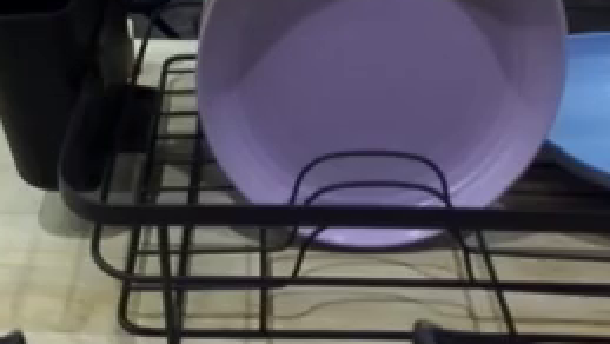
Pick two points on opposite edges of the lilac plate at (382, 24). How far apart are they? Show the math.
True size ~ 17.0 cm
Opposite edges: (201, 37), (561, 45)
Size in the image = sqrt((561 - 201)**2 + (45 - 37)**2) = 360 px
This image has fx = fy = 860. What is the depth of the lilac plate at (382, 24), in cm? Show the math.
Distance = focal length * true size / size in the image = 860 * 17.0 / 360 = 40.6 cm
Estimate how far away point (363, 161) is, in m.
0.438
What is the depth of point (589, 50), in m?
0.546
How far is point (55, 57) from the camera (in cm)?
38.8
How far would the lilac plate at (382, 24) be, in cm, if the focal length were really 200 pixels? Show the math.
Distance = focal length * true size / size in the image = 200 * 17.0 / 360 = 9.4 cm
